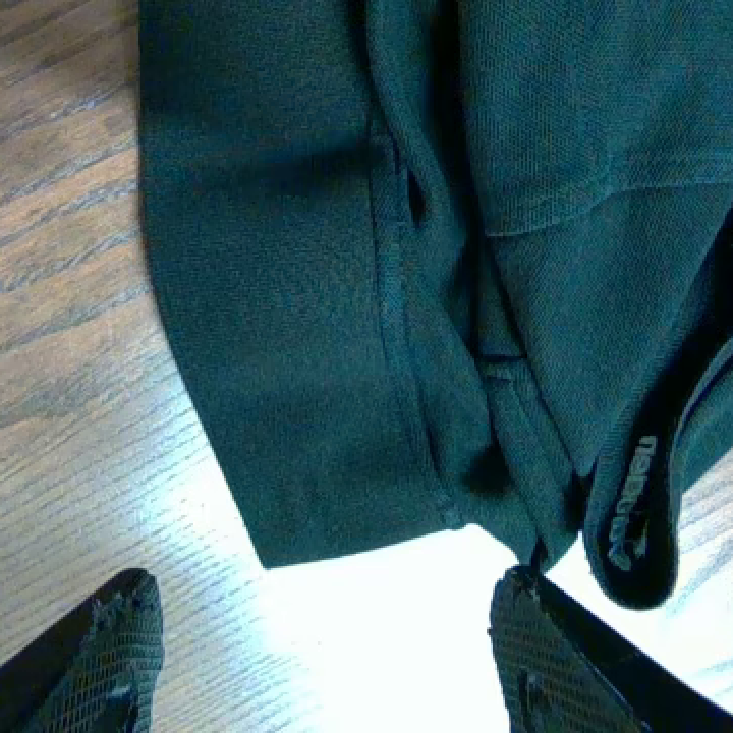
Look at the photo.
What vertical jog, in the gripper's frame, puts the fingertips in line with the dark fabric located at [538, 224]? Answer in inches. up: 1.3 in
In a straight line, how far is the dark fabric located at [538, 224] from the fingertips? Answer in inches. around 4.2 in
